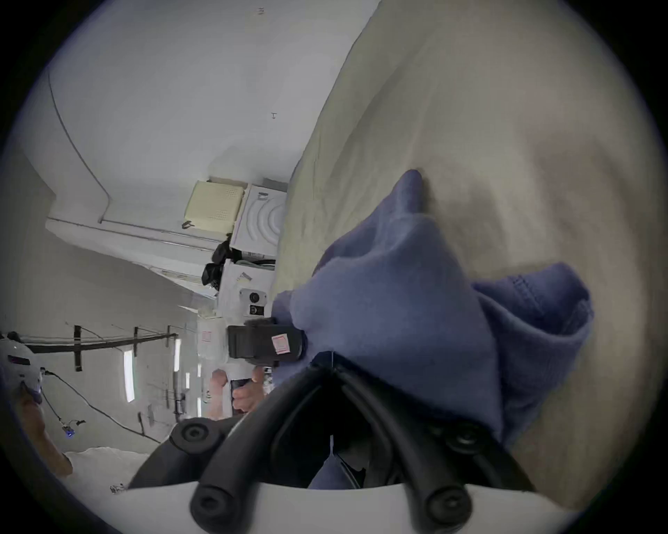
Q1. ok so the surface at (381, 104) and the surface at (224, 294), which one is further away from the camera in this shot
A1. I'd go with the surface at (224, 294).

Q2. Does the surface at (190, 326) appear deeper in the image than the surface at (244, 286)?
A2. yes

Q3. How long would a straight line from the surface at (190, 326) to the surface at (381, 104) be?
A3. The distance is about 588.6 centimetres.

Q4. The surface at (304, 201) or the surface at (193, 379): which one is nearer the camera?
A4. The surface at (304, 201), I think.

